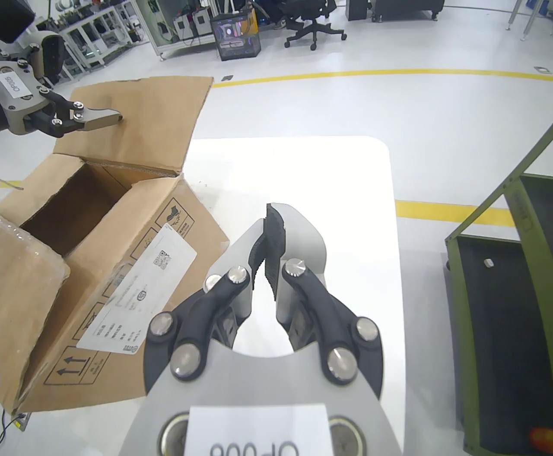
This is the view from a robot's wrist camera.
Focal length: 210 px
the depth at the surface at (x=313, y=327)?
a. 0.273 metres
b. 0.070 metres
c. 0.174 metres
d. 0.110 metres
b
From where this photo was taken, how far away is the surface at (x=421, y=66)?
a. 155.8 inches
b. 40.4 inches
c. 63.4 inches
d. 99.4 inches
c
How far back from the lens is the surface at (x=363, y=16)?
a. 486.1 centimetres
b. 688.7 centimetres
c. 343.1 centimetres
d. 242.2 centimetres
d
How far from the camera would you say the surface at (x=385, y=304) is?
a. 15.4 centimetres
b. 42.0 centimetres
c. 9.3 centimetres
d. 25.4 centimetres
d
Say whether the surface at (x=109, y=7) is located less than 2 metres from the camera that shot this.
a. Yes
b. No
b
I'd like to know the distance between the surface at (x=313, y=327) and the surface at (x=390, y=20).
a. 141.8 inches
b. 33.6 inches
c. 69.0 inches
a
